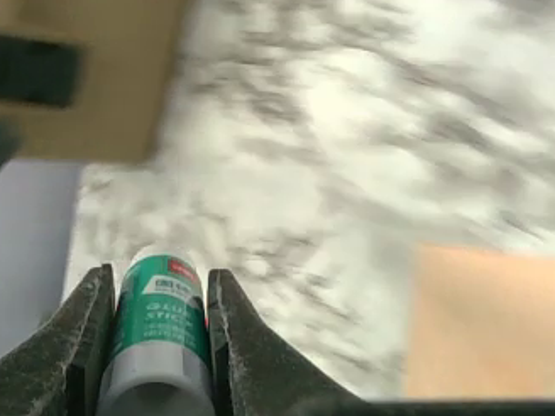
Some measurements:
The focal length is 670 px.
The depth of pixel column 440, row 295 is 13.5 in.
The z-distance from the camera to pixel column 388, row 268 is 14.5 in.
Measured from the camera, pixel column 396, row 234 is 14.4 in away.
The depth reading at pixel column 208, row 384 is 3.3 in.
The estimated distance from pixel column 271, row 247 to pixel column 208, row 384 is 14.5 in.
